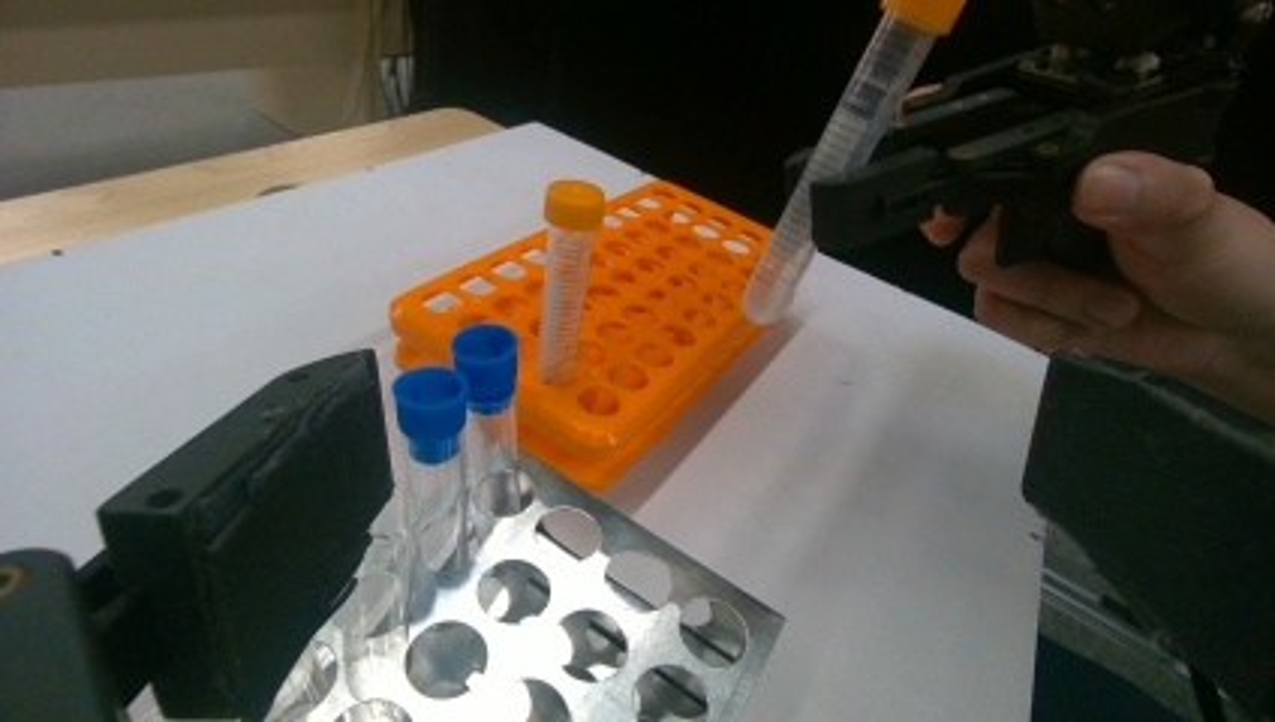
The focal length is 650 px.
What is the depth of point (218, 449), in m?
0.061
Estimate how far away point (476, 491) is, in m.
0.188
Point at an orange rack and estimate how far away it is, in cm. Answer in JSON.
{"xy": [666, 329], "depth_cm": 31.9}
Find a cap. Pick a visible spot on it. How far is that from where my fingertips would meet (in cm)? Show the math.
Where the fingertips would meet: pixel (696, 398), depth ≈ 11.2 cm
Cap: pixel (572, 197), depth ≈ 22.3 cm
Ahead = object depth − fingertip depth = 22.3 − 11.2 = 11.1 cm
Right of the fingertips ≈ -3.2 cm
Down from the fingertips ≈ -6.2 cm
Distance = √(ahead² + right² + down²) = √(11.1² + (-3.2)² + (-6.2)²) = 13.1 cm
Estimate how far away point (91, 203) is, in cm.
40.8
